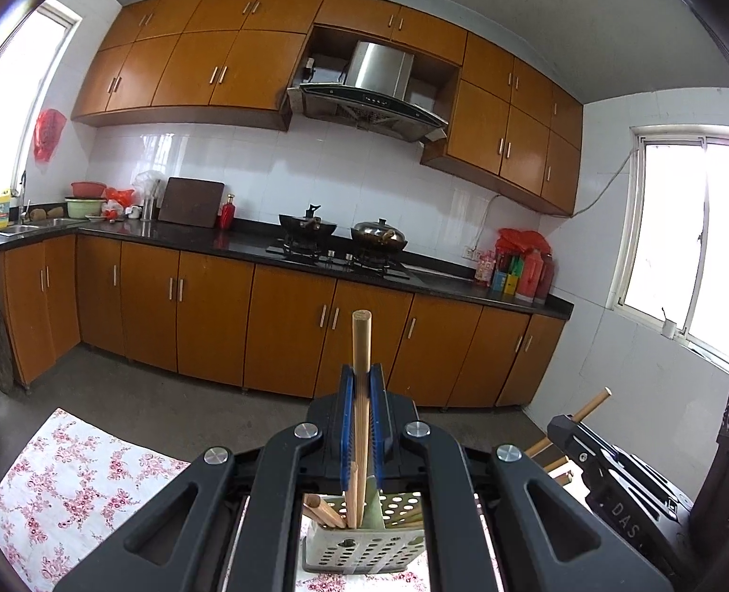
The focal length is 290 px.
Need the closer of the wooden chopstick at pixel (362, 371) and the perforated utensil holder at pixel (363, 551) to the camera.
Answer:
the wooden chopstick
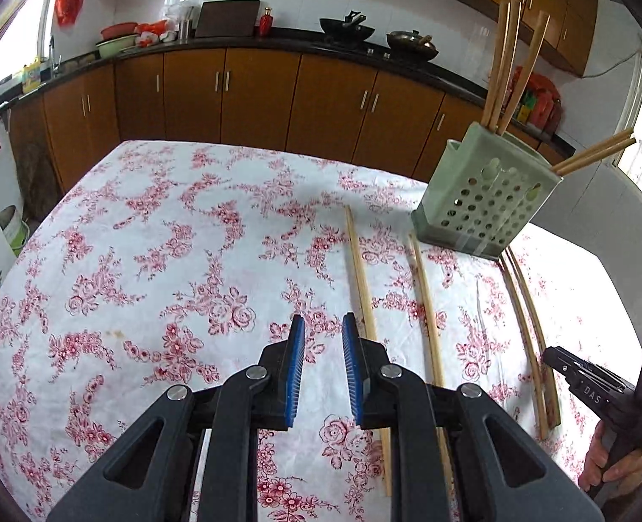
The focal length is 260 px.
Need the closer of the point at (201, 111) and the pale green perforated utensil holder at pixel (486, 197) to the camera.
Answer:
the pale green perforated utensil holder at pixel (486, 197)
